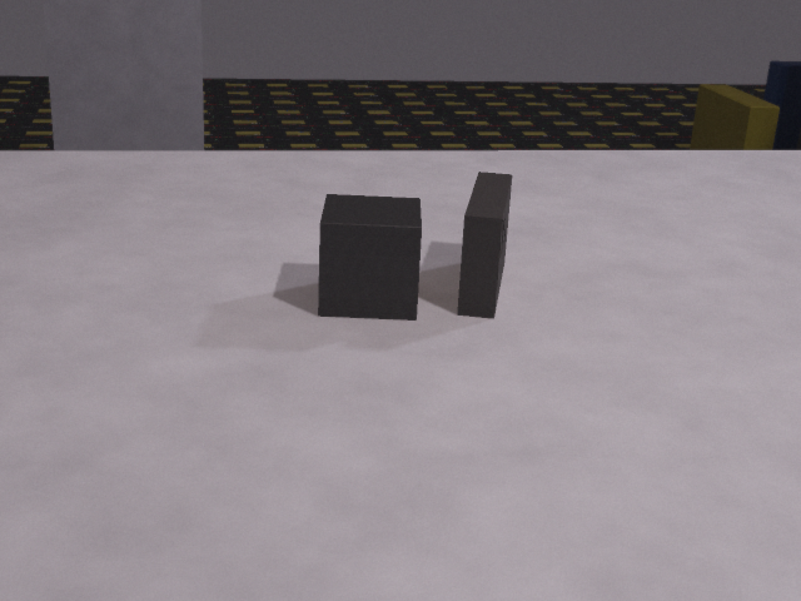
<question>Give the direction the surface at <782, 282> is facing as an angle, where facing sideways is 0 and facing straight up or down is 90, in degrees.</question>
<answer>90</answer>
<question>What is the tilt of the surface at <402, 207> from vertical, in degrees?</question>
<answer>90</answer>
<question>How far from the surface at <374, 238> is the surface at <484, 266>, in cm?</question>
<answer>7</answer>
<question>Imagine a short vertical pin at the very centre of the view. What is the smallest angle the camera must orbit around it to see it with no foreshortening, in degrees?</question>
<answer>22</answer>
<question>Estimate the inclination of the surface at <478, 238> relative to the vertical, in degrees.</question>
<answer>0</answer>
